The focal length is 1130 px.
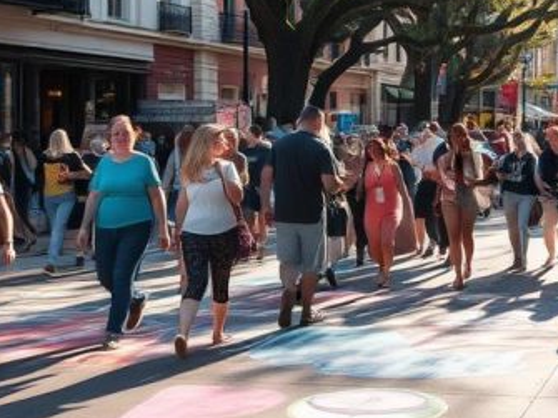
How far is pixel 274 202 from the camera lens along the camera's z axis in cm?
891

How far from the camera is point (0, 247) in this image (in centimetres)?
759

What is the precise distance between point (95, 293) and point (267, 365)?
4.44 meters

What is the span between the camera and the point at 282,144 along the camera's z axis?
8.96m

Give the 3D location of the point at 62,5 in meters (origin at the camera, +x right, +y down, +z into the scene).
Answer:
(-5.04, -4.85, 27.97)

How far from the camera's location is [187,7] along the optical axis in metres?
34.8

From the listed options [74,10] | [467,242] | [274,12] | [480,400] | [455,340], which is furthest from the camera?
[74,10]

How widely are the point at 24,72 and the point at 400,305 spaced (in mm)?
20117

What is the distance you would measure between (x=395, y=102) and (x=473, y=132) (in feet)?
94.0

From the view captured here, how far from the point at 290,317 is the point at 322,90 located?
16575 millimetres

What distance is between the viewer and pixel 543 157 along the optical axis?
12.9 metres

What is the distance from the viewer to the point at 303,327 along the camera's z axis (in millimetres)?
9129

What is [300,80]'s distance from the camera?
20732 millimetres

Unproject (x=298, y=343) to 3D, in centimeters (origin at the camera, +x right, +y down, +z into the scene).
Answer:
(16, 98, 838)

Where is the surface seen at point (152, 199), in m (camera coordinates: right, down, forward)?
(-0.87, -0.08, 8.29)

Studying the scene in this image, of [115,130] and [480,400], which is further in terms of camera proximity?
[115,130]

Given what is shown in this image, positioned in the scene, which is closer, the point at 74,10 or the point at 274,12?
the point at 274,12

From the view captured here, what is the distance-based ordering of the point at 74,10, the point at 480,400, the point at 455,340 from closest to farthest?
1. the point at 480,400
2. the point at 455,340
3. the point at 74,10

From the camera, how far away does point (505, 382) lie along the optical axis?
6761mm

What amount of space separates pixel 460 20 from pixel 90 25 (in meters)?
10.9

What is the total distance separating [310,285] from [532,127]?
56.9 meters

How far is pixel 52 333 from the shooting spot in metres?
9.29
